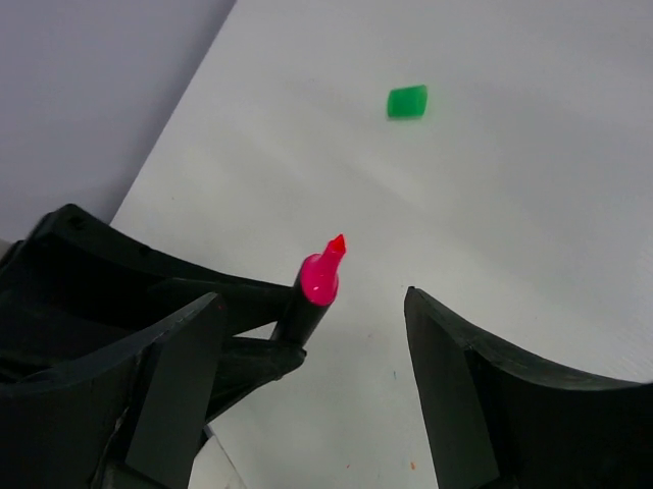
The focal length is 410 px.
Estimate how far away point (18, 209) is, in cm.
53.0
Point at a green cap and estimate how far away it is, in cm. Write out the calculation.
Position in the image: (406, 102)
Opposite edges: (387, 102), (425, 101)
Apparent span = sqrt((425 - 387)^2 + (102 - 101)^2) = 38 px
True span: about 3.2 cm
Depth = focal length * true span / apparent span = 410 * 3.2 / 38 = 34.5 cm
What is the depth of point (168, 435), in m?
0.10
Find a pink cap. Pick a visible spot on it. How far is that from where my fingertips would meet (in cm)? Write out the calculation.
Where the fingertips would meet: at (314, 299), depth: about 14.9 cm
Pink cap: at (318, 274), depth: about 15.7 cm
Ahead = object depth - fingertip depth = 15.7 - 14.9 = 0.8 cm
Right of the fingertips: about 0.2 cm
Down from the fingertips: about -0.9 cm
Total distance = sqrt(ahead^2 + right^2 + down^2) = sqrt(0.8^2 + 0.2^2 + (-0.9)^2) = 1.2 cm
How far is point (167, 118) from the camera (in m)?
0.59
